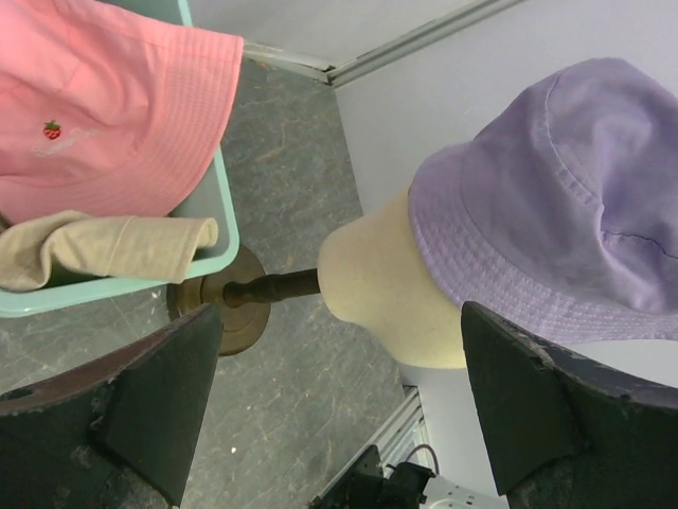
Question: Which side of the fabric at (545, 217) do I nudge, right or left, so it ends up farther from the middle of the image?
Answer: left

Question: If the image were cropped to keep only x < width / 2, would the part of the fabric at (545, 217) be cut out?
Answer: yes

